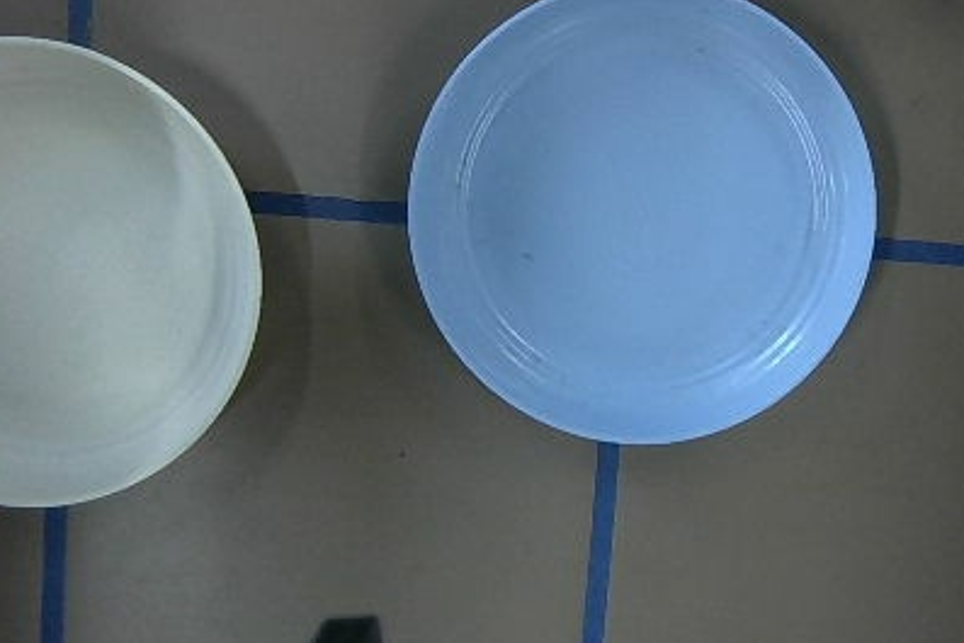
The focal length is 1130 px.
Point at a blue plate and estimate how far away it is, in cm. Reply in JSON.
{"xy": [644, 175], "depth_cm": 50.3}
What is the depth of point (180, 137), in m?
0.480
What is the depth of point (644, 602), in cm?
52.4
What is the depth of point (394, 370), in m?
0.513
